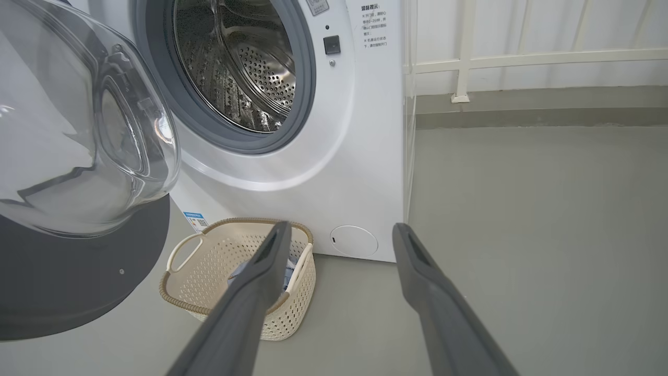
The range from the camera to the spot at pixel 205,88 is 54.9 centimetres.
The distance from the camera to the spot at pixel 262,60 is 68.4 centimetres.
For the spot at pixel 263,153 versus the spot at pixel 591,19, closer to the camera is the spot at pixel 263,153.
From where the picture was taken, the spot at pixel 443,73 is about 105.6 centimetres away.
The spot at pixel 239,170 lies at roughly 53.5 centimetres from the camera.
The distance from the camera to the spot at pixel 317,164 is 46.4 centimetres.
